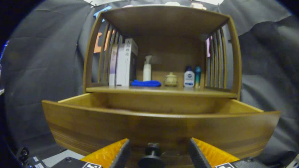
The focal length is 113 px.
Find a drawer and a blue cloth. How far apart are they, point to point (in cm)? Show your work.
Drawer: pixel (162, 128), depth ≈ 14.2 cm
Blue cloth: pixel (145, 83), depth ≈ 52.5 cm
Offset across the image ≈ 14.3 cm
Depth offset = 52.5 - 14.2 = 38.3 cm
Straight-line distance = √(offset across the image² + depth offset²) = √(14.3² + 38.3²) = 40.9 cm
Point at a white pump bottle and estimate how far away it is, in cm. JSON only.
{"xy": [147, 69], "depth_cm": 61.2}
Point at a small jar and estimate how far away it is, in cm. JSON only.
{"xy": [170, 79], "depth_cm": 59.0}
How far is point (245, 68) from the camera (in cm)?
78.5
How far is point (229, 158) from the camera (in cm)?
7.7
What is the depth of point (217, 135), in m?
0.143
